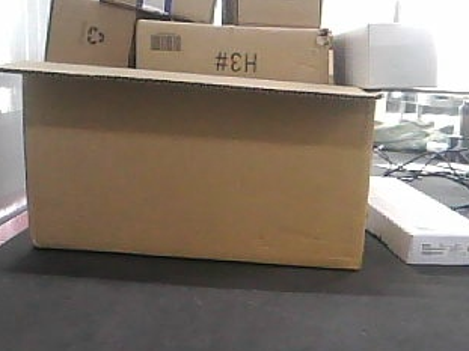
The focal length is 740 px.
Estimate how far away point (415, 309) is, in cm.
86.2
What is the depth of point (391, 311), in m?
0.85
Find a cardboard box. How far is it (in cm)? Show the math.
Location: (153, 161)
Edge pixels: (25, 153), (368, 179)
Apparent size = sqrt((368 - 25)^2 + (179 - 153)^2) = 344 px
Real size ≈ 43.5 cm
Depth = focal length * real size / apparent size = 740 * 43.5 / 344 = 93.6 cm
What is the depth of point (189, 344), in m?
0.70
